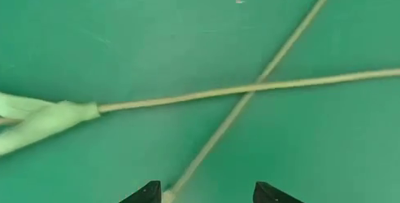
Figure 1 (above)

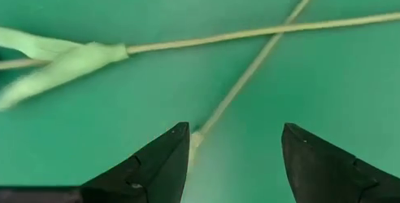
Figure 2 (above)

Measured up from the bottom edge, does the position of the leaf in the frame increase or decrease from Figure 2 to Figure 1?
decrease
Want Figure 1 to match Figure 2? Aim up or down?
down
